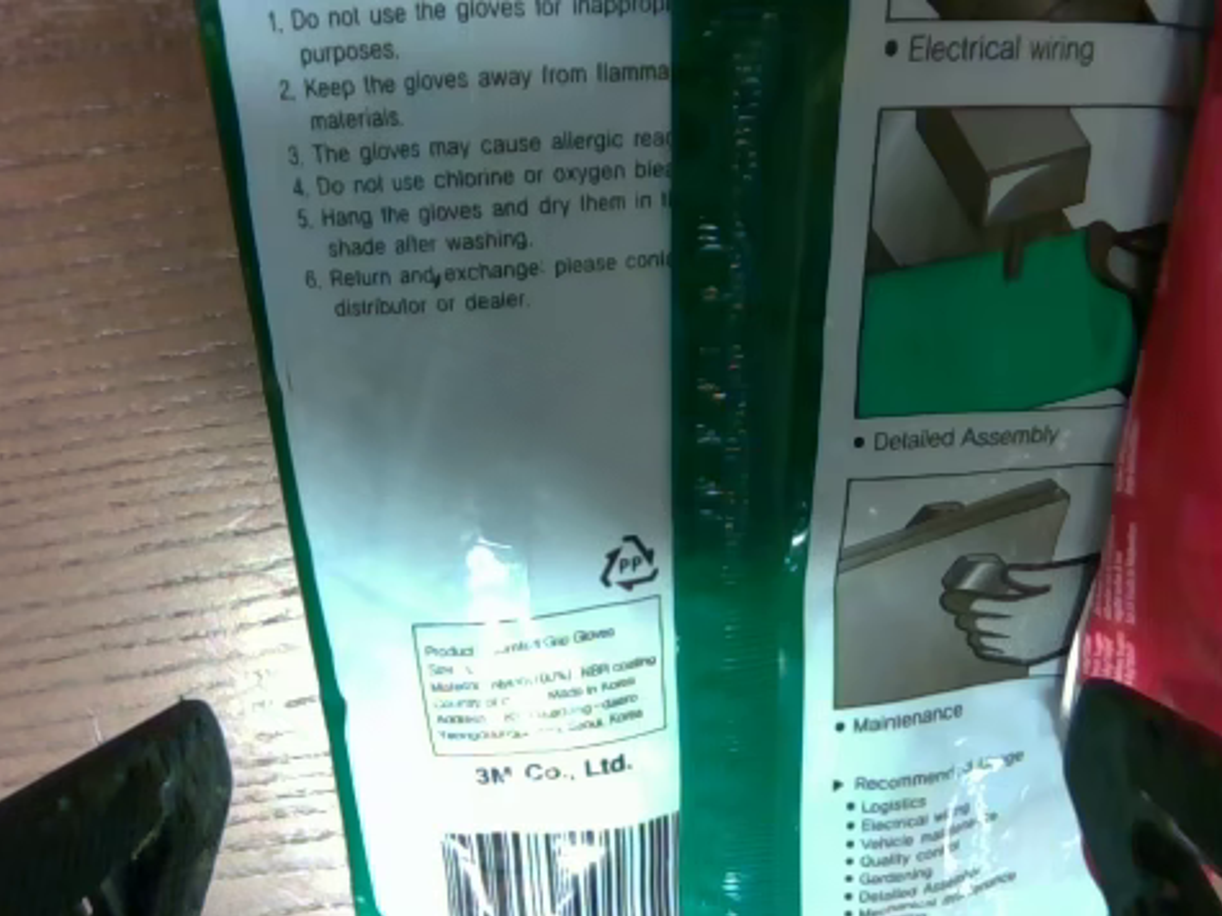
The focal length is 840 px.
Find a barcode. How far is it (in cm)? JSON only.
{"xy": [590, 876], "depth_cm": 13.1}
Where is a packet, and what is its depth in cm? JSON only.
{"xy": [446, 127], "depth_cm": 9.3}
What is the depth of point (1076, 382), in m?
0.11
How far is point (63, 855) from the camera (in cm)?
6.8
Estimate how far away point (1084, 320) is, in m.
0.11
